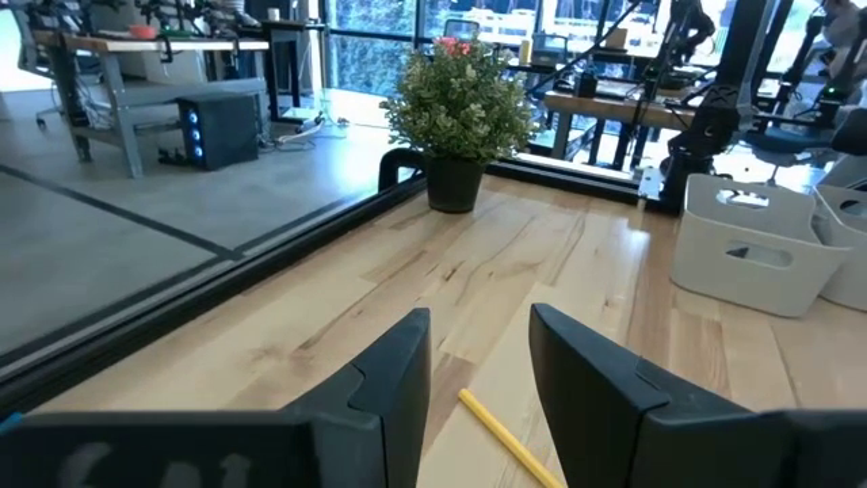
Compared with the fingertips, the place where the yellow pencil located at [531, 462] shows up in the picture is lower.
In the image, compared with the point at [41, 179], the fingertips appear lower.
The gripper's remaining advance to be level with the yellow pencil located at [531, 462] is 10.8 cm.
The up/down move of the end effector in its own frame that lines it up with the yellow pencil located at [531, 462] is 15.6 cm down.
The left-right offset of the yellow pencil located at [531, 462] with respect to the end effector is 4.6 cm right.
